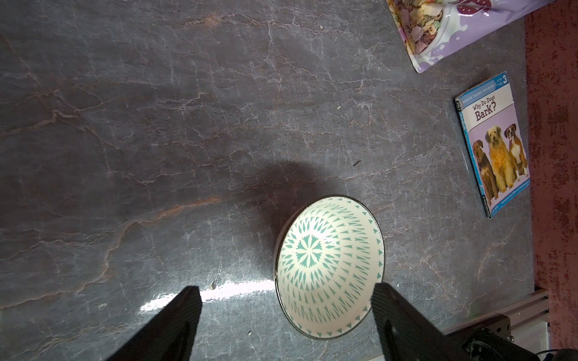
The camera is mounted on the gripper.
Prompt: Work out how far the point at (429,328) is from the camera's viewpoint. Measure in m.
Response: 0.067

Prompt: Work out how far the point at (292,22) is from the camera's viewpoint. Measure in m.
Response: 0.242

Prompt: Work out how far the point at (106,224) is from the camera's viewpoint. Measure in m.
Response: 0.165

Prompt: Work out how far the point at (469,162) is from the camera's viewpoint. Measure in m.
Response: 0.381

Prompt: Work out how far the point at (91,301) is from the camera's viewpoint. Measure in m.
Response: 0.159

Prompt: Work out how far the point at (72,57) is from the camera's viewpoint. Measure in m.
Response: 0.160

